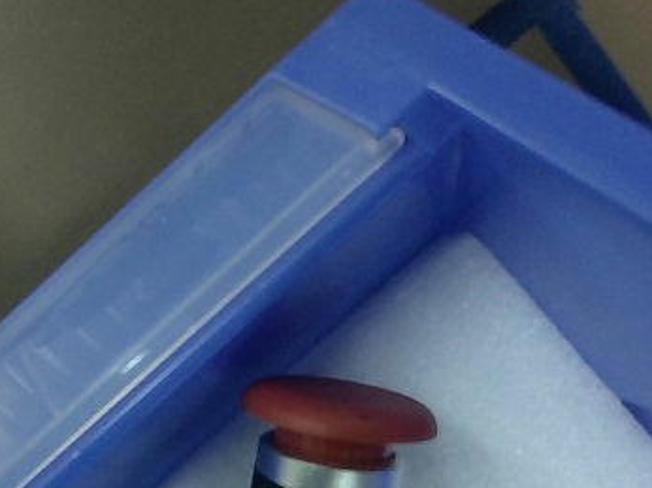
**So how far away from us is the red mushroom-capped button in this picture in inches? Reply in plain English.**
Roughly 6.4 inches from the viewpoint.

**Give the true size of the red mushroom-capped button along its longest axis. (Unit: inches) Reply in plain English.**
Estimated 1.4 inches.

